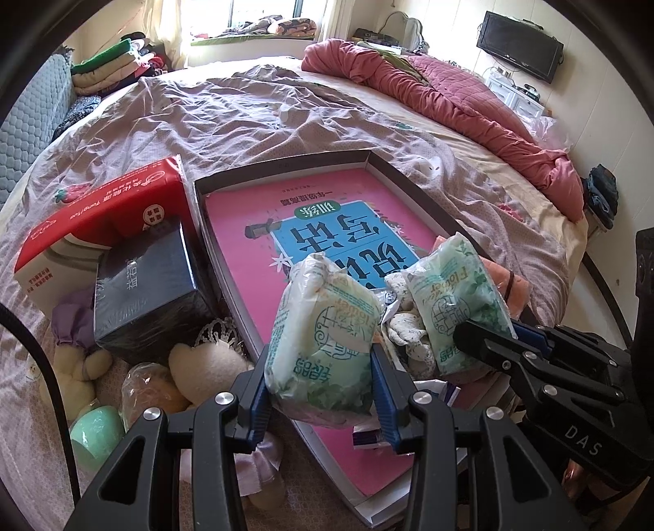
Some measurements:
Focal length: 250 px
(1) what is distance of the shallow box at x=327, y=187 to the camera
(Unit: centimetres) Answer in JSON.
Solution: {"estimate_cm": 26.8}
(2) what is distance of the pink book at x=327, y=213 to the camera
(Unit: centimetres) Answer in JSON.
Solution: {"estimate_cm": 24.4}
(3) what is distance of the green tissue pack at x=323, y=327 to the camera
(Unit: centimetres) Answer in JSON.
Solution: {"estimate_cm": 10.3}
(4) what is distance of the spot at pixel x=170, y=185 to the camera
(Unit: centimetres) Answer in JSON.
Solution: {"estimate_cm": 13.7}
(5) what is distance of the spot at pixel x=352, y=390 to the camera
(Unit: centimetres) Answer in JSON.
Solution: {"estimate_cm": 9.9}
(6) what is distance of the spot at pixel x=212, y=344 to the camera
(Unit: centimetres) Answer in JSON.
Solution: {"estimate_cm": 12.5}
